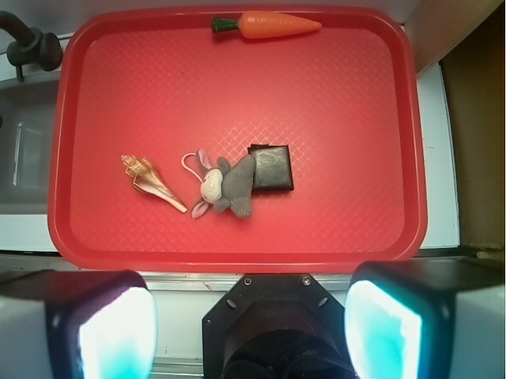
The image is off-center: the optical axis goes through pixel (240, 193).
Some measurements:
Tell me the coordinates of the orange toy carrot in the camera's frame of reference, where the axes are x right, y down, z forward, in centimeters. (3.7, -19.9, 29.9)
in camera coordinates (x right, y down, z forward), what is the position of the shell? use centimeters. (-9.5, -1.4, 27.5)
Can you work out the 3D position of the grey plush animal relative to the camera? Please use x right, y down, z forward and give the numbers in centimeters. (-1.3, -0.6, 25.3)
